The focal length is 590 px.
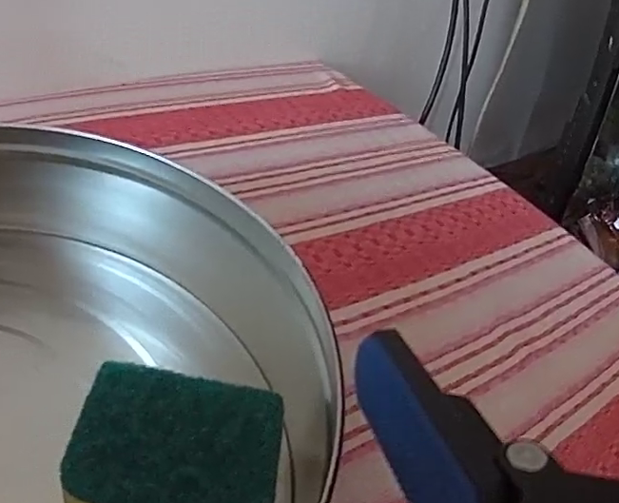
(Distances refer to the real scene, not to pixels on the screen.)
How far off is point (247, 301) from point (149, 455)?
0.082 metres

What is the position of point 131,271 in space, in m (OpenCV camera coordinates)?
(-0.080, 0.010, 0.256)

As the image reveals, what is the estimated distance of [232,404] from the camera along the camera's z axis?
0.189 m

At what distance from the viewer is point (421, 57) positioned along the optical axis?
65.0 centimetres

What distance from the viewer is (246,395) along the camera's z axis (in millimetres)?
193

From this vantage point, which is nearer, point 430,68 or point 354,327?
point 354,327

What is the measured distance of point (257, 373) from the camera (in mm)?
236

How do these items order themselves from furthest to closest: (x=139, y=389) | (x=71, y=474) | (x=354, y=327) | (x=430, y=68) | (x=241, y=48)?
1. (x=430, y=68)
2. (x=241, y=48)
3. (x=354, y=327)
4. (x=139, y=389)
5. (x=71, y=474)

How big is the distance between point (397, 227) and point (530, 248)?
0.302 ft

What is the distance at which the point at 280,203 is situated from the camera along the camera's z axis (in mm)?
352

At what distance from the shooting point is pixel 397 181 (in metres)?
0.397

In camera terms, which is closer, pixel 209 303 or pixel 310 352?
pixel 310 352

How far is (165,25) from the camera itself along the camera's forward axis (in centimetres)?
44.1

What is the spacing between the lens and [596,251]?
0.743 m

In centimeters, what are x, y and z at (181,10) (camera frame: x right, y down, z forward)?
(-10.0, -19.7, 44.2)

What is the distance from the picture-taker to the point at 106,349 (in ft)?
0.760

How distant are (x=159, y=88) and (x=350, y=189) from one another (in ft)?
0.617

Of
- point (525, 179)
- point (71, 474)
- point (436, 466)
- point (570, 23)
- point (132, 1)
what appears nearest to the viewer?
point (436, 466)

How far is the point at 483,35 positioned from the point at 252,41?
1.174 ft

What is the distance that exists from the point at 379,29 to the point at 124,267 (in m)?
0.440

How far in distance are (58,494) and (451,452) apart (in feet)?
0.497

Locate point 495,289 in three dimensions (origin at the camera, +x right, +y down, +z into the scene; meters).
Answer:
(0.108, 0.023, 0.323)

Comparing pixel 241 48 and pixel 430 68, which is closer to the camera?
pixel 241 48
